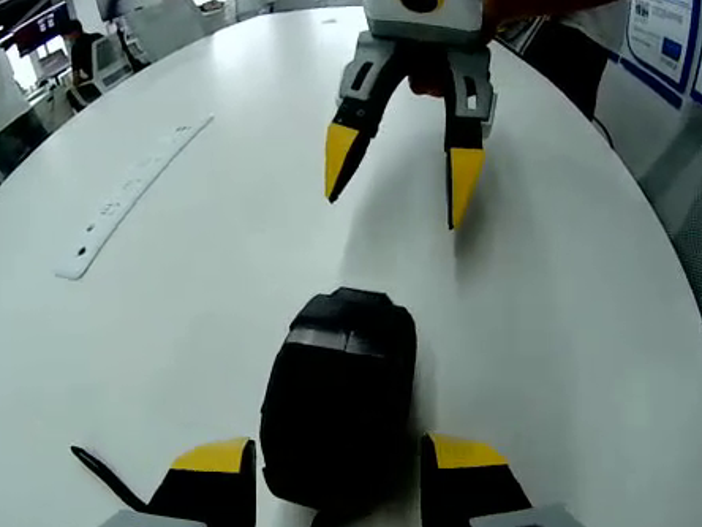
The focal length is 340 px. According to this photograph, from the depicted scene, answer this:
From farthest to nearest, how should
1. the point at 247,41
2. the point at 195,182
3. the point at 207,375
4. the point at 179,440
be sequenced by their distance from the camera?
the point at 247,41 → the point at 195,182 → the point at 207,375 → the point at 179,440

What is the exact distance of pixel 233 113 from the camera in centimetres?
41.5

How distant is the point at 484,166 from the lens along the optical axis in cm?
29.7

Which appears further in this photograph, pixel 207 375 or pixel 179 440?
pixel 207 375

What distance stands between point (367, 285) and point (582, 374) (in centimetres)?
15.0

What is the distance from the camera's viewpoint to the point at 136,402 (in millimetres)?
162

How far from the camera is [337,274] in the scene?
21.9cm

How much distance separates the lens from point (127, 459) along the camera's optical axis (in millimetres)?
138

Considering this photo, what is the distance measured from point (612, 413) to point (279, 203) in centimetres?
28.9

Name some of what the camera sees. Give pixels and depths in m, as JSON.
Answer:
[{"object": "case", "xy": [342, 402], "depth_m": 0.083}]

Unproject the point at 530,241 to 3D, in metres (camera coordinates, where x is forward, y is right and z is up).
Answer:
(0.233, 0.138, 0.018)

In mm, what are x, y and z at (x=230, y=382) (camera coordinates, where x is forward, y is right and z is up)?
(173, -69, -67)

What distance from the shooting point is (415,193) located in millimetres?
272

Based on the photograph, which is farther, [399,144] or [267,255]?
[399,144]

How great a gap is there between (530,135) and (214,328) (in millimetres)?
394

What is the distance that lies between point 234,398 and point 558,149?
409mm

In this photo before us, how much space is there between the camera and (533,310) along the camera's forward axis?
19.2 centimetres

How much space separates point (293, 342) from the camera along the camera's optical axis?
3.61 inches
